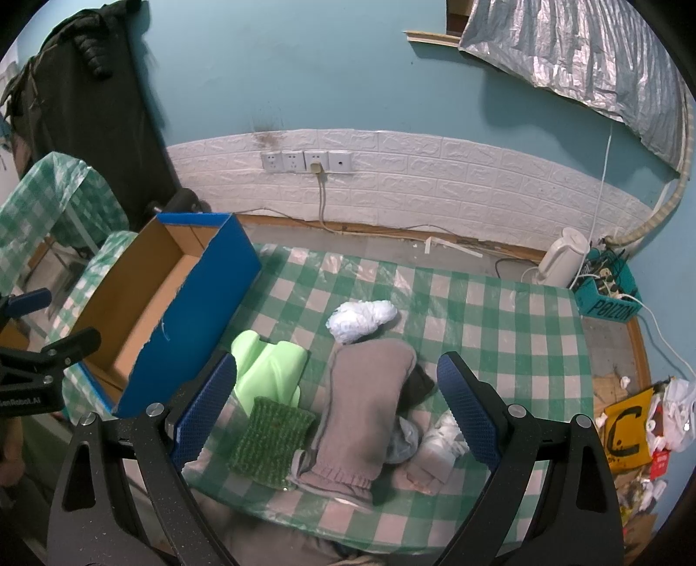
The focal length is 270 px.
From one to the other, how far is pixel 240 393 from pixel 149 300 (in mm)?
292

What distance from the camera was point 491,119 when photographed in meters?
0.57

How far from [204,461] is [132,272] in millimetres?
350

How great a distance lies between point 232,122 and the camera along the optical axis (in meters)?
0.79

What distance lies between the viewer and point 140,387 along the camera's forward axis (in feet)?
0.72

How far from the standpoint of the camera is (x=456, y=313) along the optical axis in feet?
1.22

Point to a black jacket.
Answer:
[86,87]

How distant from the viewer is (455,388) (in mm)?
90

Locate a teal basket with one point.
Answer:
(609, 291)

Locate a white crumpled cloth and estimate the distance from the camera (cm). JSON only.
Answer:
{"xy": [361, 320], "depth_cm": 33.9}

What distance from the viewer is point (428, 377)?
29.6 cm

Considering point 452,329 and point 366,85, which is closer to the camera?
point 452,329

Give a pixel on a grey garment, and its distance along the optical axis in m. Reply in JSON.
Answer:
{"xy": [366, 414], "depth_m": 0.237}

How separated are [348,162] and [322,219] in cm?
27.8

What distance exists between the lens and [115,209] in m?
0.59

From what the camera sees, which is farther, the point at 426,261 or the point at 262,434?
the point at 426,261

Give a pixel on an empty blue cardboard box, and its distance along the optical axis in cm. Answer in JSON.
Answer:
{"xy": [209, 278], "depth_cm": 31.7}

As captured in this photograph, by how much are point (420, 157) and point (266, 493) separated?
2.888 ft

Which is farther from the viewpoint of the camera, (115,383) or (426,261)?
(426,261)

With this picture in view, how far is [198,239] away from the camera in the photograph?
0.43 metres

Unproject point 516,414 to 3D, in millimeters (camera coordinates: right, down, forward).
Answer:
(56, 41, 62)

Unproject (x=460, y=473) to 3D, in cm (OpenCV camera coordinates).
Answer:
(14.6, 22.7, 23.2)

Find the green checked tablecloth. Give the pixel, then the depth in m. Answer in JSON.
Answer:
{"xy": [499, 331], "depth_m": 0.347}
